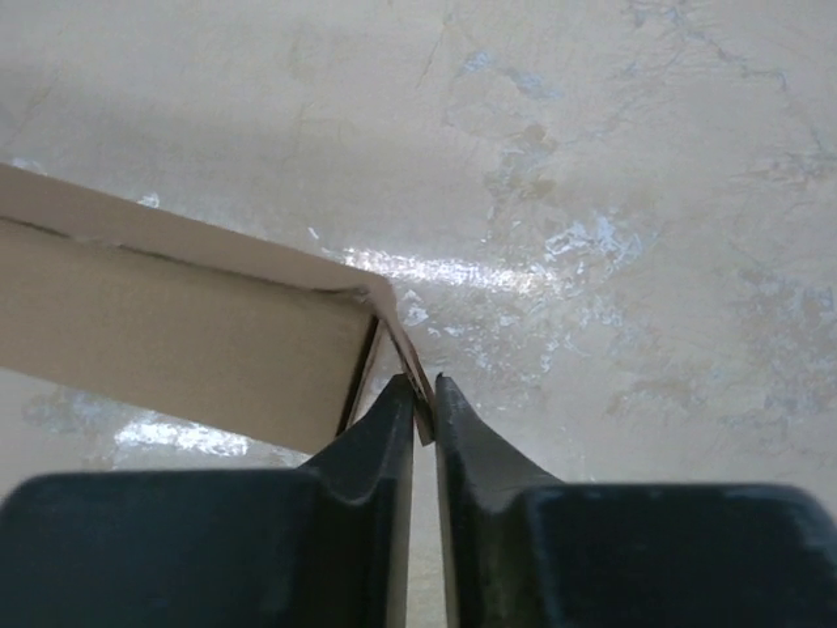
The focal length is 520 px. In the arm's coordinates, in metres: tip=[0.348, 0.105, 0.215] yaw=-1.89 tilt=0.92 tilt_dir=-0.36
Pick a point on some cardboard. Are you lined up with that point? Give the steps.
Cardboard: at (135, 304)
Going straight down, the gripper lands at: (411, 359)
Offset right in the image: about -0.091 m
Offset up in the image: about 0.024 m
Image right, in the arm's axes = (cos(yaw), sin(yaw)) = (cos(-1.89), sin(-1.89)) = (-0.314, -0.949)
Image up, in the arm's axes = (-sin(yaw), cos(yaw)) = (0.949, -0.314)
Move = offset right * image right + offset up * image up = -0.091 * (-0.314, -0.949) + 0.024 * (0.949, -0.314) = (0.051, 0.079) m
Goal = tip + move = (0.348, 0.105) + (0.051, 0.079) = (0.399, 0.184) m
Length of the move = sqrt(0.051^2 + 0.079^2) = 0.094 m
Lined up (within 0.02 m)? 0.094 >= 0.02, so no
